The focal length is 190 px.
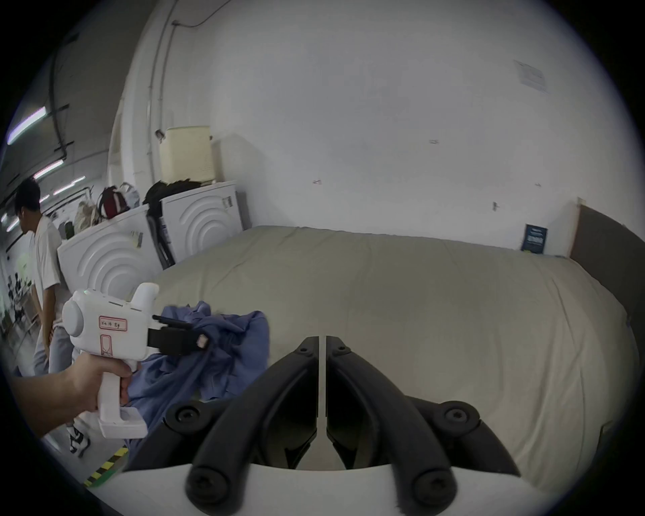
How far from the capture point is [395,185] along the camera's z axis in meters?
0.871

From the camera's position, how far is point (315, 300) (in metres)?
0.469

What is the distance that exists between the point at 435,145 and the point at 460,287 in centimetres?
68.3

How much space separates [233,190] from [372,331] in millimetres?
1270

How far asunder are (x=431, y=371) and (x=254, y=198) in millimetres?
1435

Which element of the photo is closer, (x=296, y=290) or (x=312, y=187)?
(x=296, y=290)

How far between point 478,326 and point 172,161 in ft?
5.541

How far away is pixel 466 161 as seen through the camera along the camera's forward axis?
2.147 feet

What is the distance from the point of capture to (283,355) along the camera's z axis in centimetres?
32.1

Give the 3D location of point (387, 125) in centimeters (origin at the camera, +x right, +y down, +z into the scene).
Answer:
(32.0, -65.5, 75.6)

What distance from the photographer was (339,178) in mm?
989

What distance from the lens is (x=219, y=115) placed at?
1.149 meters

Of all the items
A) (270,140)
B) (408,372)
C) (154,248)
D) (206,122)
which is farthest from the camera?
(206,122)

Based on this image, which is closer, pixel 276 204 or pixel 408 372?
pixel 408 372

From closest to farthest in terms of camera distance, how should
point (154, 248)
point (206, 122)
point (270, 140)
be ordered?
point (154, 248), point (270, 140), point (206, 122)

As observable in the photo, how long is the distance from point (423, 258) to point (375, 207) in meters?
0.440

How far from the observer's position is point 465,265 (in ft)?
1.787

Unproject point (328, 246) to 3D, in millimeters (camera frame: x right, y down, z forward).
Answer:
(24, -52, 806)

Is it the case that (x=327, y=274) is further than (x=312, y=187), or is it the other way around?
(x=312, y=187)

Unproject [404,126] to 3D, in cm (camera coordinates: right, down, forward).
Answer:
(39.4, -63.8, 72.3)

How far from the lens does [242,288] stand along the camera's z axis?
53.9cm

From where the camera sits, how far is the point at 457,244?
2.388ft

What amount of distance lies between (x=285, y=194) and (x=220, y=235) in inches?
20.35
